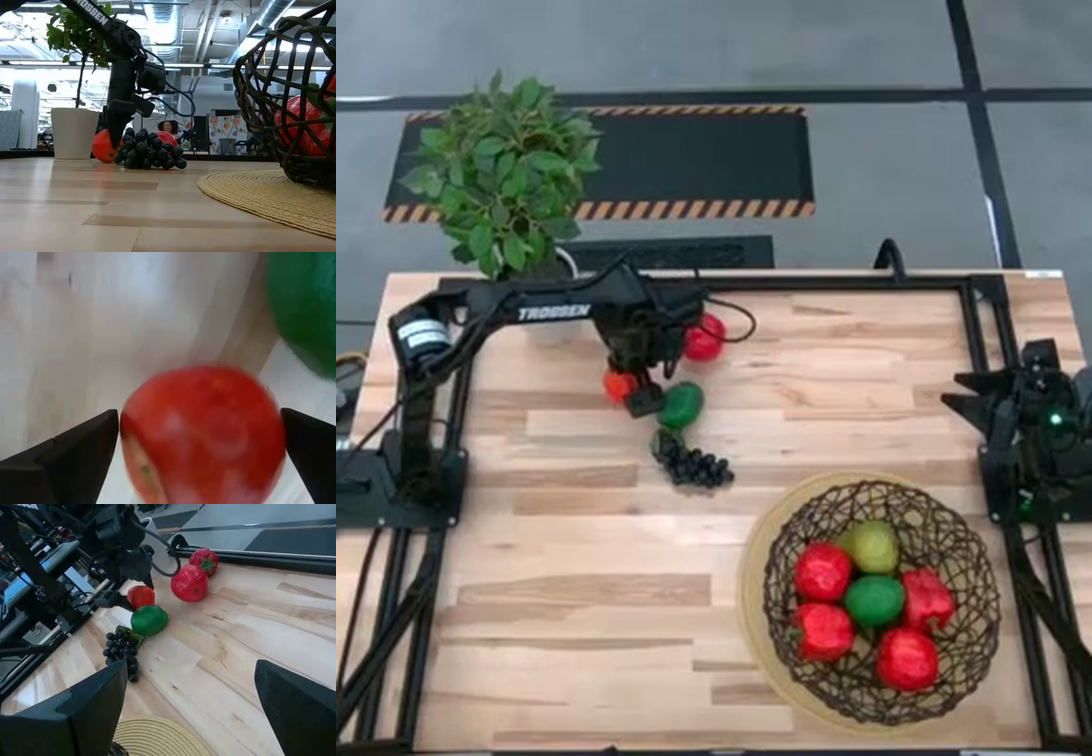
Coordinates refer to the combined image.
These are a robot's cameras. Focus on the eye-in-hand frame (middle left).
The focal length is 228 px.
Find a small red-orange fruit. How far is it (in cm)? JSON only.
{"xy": [203, 435], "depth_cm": 8.2}
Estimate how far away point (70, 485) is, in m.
0.07
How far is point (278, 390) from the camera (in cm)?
14.1
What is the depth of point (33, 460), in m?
0.06
